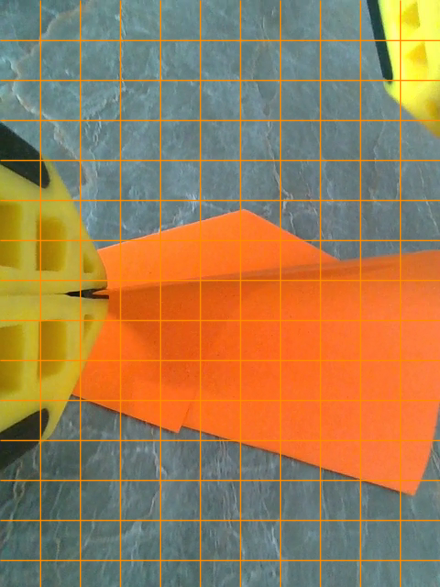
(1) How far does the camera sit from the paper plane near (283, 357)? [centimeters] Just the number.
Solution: 14
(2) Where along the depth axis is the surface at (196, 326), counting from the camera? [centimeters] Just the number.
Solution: 13
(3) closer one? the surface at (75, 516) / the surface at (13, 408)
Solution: surface at (13, 408)
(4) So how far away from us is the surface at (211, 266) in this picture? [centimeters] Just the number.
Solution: 14
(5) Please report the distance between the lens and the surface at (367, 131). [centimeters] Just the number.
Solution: 24
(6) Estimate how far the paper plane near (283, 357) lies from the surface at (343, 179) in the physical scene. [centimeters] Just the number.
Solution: 12
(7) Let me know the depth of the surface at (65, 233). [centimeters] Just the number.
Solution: 7
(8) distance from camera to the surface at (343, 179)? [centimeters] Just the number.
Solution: 21
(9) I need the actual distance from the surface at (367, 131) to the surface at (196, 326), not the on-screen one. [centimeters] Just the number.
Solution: 20
